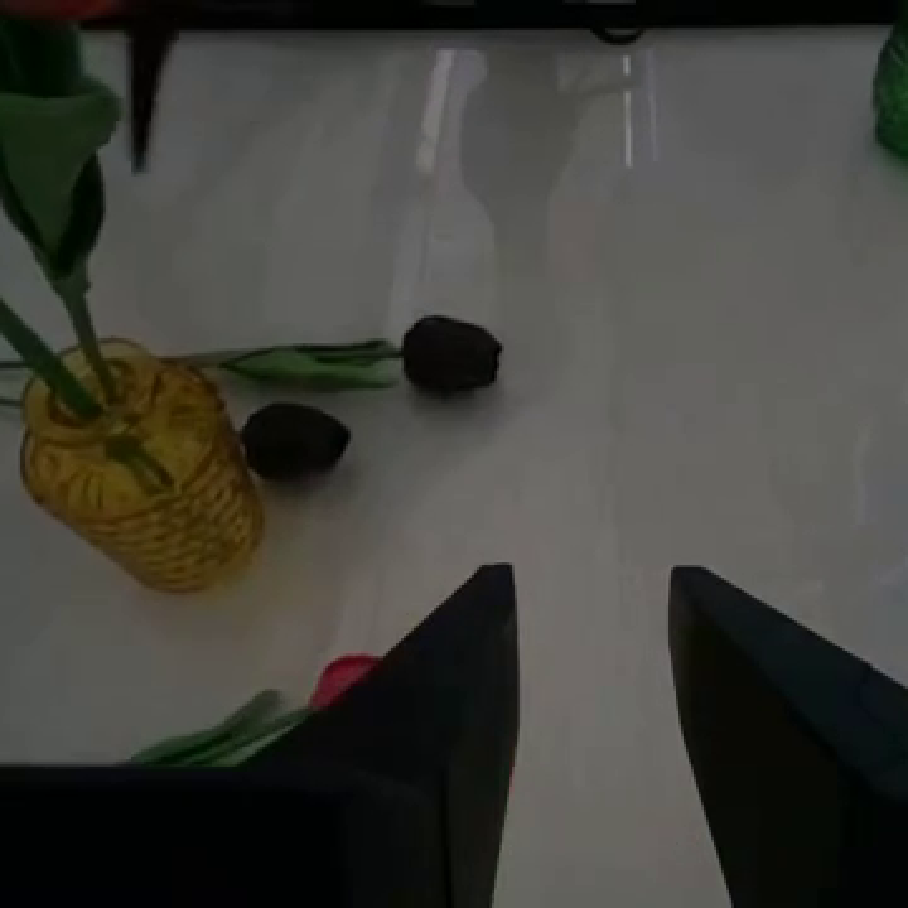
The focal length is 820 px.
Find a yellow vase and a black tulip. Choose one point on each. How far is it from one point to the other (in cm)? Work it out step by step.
Yellow vase: at (165, 508), depth ≈ 28.4 cm
Black tulip: at (450, 349), depth ≈ 37.2 cm
Difference across the image ≈ 11.3 cm
Depth difference = 37.2 - 28.4 = 8.8 cm
Total distance = √(difference across the image² + depth difference²) = √(11.3² + 8.8²) = 14.3 cm
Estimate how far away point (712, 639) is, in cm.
8.6
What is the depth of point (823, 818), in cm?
6.3
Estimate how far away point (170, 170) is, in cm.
49.7
